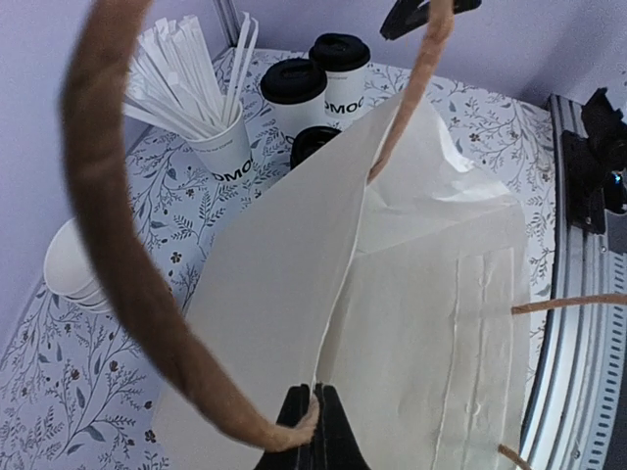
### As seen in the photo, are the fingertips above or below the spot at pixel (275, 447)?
Above

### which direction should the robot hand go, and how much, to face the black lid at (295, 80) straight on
2.1 centimeters left, 8.9 centimeters up

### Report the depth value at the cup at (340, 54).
Roughly 41.5 centimeters

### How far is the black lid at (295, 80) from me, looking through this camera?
Roughly 39.1 centimeters

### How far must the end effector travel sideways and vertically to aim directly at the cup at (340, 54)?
3.9 centimeters right, 12.7 centimeters up

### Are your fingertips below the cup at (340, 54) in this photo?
Yes

